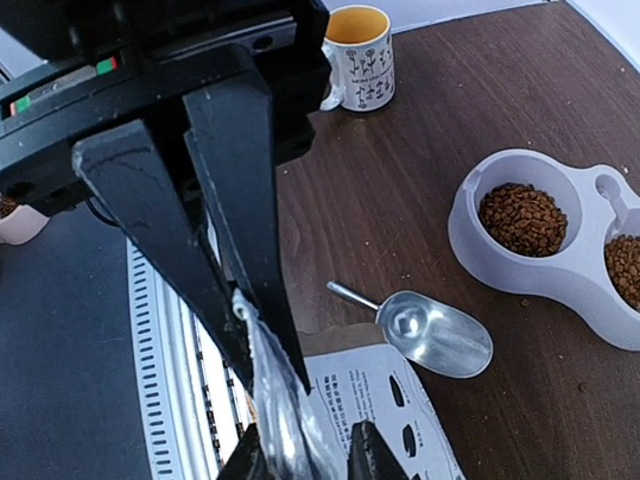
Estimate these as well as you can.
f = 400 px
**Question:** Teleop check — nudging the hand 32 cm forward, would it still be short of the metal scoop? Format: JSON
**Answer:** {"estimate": false}

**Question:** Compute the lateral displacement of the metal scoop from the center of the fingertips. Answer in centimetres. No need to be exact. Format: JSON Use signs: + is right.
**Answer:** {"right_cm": 12}

